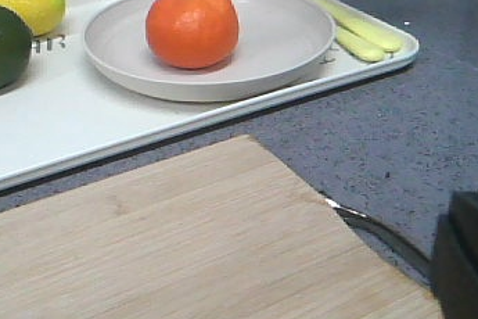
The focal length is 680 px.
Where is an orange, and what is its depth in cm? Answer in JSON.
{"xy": [191, 27], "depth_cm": 48.2}
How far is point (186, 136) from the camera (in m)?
0.439
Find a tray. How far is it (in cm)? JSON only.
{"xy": [63, 118], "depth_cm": 45.4}
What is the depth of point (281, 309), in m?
0.291
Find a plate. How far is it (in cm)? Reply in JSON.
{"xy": [287, 33], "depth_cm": 57.3}
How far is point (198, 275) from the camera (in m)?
0.309
